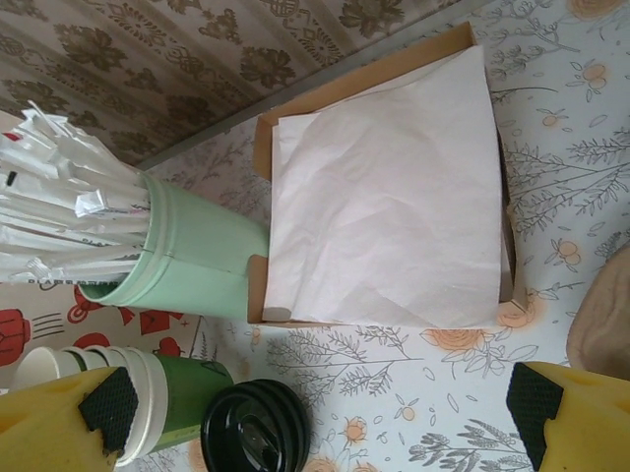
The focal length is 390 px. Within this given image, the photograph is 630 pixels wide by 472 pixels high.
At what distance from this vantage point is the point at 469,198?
25.3 cm

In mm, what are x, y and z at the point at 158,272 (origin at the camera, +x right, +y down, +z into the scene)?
(-114, 27, 275)

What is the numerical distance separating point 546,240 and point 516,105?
0.366 feet

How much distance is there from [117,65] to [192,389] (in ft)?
1.252

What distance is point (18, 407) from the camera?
0.071m

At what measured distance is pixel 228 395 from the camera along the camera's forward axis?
12.41 inches

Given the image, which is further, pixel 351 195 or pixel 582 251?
pixel 351 195

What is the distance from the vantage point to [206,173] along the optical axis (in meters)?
0.510

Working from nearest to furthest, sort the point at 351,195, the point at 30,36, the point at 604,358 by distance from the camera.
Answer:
the point at 604,358 < the point at 351,195 < the point at 30,36

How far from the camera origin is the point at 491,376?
0.261m

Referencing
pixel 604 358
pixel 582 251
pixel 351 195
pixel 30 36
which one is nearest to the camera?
pixel 604 358

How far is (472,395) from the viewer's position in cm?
26.5

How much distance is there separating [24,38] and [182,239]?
0.338 meters

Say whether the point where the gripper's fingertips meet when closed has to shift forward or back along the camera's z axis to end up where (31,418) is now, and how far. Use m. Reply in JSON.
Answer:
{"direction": "back", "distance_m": 0.027}

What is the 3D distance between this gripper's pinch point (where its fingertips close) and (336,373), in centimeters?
24.9

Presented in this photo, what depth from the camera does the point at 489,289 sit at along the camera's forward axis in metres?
0.222

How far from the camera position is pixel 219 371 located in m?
0.363

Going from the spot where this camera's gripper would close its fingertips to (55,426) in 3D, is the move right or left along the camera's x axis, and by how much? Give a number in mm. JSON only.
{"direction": "left", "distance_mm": 48}

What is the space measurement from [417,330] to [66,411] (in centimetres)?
26.3

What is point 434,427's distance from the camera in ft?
0.896

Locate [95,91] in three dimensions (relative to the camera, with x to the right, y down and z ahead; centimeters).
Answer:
(-29.0, -18.8, 49.7)

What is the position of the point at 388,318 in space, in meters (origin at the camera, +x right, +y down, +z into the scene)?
(0.046, 0.054, 0.251)

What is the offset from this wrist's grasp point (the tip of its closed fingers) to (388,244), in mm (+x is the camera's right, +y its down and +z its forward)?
(49, -29, 180)

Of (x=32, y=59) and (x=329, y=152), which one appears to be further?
(x=32, y=59)

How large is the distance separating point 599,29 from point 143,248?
0.363 metres

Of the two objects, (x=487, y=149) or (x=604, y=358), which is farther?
(x=487, y=149)
